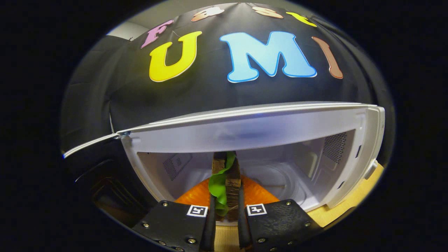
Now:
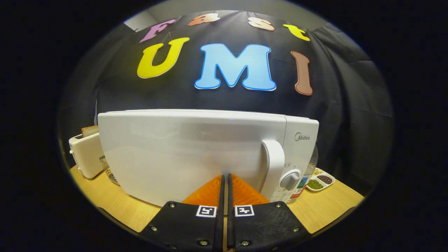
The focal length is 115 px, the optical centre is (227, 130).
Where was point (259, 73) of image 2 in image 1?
[296, 59]
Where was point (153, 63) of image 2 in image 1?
[167, 63]
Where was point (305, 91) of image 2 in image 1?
[338, 74]
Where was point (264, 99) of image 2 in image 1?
[308, 87]
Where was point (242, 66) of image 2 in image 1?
[275, 53]
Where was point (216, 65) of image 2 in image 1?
[247, 54]
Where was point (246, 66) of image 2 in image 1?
[280, 53]
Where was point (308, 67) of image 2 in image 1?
[331, 51]
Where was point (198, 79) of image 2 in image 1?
[231, 72]
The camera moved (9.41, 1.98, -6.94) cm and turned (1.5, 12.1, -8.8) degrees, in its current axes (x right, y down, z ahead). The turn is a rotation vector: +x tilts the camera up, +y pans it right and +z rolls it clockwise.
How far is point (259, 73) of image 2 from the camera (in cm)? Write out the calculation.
Match in image 1: (296, 59)
Lens distortion: too large to triangulate
Estimated depth ≈ 41.3 cm
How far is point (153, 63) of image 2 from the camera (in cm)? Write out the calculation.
Match in image 1: (167, 63)
Lens distortion: too large to triangulate
Estimated depth ≈ 39.8 cm
